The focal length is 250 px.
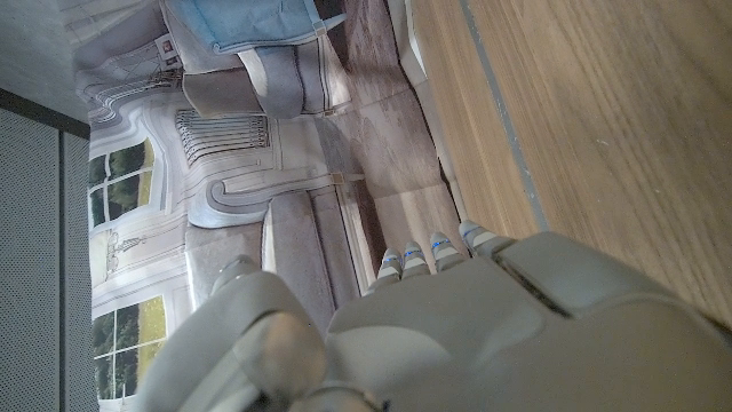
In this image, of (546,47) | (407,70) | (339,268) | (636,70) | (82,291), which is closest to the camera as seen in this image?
(636,70)

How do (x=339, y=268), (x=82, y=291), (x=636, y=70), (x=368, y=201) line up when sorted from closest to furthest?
1. (x=636, y=70)
2. (x=339, y=268)
3. (x=368, y=201)
4. (x=82, y=291)

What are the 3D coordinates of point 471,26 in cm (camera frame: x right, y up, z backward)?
(12.6, 21.3, -30.6)

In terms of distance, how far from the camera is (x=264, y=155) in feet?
1.712

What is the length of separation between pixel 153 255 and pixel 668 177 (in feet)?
2.316

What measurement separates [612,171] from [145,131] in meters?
0.807

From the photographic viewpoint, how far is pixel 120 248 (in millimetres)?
544

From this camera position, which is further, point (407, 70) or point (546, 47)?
point (407, 70)

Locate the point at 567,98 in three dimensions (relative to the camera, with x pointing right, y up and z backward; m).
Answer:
(0.146, 0.080, -0.185)

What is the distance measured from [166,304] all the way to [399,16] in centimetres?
73.6

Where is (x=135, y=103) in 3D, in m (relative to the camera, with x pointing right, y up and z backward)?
(-0.533, 0.243, -0.583)

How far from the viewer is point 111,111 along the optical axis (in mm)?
613

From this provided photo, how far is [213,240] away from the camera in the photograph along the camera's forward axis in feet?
1.566

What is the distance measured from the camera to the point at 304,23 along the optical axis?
579 mm

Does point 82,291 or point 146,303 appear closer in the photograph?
point 146,303

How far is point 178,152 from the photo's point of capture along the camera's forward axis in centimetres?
54.7

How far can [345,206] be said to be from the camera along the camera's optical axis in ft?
1.598

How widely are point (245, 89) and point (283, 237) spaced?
1.288ft

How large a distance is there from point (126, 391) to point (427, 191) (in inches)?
26.33

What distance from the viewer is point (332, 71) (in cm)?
59.7

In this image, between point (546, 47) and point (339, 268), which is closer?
point (546, 47)

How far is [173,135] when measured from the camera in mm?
547

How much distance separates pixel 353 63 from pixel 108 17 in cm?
67.3
